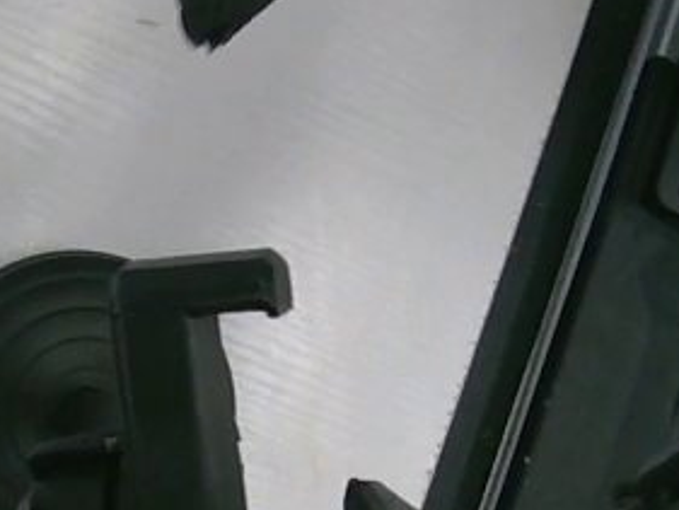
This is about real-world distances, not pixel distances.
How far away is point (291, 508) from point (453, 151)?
156 mm

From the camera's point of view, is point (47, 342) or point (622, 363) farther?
point (622, 363)

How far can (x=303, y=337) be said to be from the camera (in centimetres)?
36.3

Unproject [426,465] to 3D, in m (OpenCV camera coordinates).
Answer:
(0.034, 0.084, 0.381)

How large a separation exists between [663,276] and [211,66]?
0.214m

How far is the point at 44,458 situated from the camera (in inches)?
5.49

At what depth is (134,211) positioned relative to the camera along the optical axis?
33.8 cm

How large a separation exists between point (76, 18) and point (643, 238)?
0.823ft

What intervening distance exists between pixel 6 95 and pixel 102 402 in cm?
11.1

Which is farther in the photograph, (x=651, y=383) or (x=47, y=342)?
(x=651, y=383)

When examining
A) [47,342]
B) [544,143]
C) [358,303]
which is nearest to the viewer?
[47,342]

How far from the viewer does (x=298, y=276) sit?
1.196 ft

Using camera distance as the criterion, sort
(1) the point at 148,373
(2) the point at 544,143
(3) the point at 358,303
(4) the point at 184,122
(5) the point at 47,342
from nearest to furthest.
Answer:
(1) the point at 148,373 → (5) the point at 47,342 → (4) the point at 184,122 → (3) the point at 358,303 → (2) the point at 544,143

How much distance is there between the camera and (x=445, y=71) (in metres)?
0.400

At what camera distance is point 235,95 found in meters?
0.360

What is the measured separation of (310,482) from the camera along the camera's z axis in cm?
35.9

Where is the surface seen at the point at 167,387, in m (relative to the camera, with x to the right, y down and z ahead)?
(-0.024, 0.019, 0.132)

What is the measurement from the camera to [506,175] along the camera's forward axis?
40.9 cm

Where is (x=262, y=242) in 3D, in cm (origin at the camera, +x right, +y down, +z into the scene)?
(-2.9, -0.4, 35.9)

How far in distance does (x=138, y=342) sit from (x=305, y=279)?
234 millimetres

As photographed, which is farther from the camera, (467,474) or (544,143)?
(544,143)

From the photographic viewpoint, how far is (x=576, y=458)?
408 millimetres

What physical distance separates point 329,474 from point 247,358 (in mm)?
56
